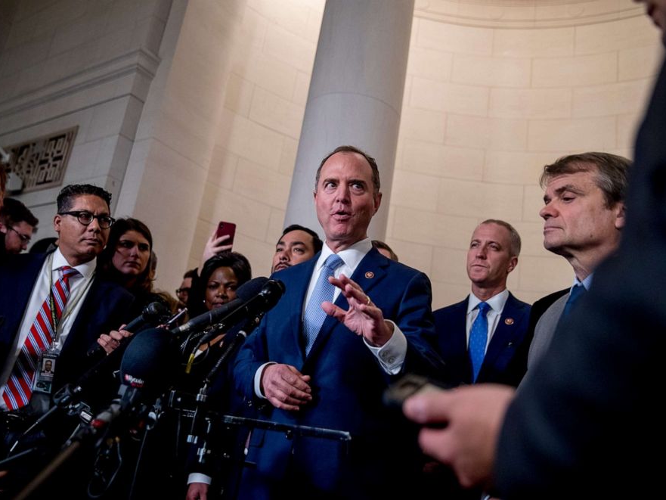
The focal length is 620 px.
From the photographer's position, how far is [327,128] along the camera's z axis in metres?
4.86

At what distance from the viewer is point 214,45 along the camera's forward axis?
6.85m

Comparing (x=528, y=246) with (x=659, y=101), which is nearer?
(x=659, y=101)

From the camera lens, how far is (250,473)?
208cm

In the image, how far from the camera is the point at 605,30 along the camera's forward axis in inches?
299

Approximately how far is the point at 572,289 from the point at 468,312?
1.39 meters

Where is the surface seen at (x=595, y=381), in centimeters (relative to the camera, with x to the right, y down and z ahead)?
(25, 12, 60)

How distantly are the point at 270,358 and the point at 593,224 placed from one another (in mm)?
1348

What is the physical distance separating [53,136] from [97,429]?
6.39 metres

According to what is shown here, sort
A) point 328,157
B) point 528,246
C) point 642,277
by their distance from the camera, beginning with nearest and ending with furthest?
point 642,277, point 328,157, point 528,246

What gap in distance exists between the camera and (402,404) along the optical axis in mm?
810

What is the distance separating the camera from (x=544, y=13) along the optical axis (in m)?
7.96

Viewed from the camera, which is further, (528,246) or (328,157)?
(528,246)

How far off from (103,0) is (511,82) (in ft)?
16.9

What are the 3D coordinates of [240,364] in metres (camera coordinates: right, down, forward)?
(-0.34, 0.43, 2.32)

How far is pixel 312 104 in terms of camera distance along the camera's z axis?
5.08 metres

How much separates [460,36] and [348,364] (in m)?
7.01

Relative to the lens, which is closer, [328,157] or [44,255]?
[328,157]

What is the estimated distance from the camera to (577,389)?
608mm

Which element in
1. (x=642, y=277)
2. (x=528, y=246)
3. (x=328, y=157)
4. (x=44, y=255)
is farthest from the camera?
(x=528, y=246)

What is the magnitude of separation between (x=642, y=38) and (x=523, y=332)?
549 centimetres

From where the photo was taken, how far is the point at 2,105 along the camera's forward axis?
304 inches

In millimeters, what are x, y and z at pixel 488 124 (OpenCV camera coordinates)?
(1916, -1546, 7722)
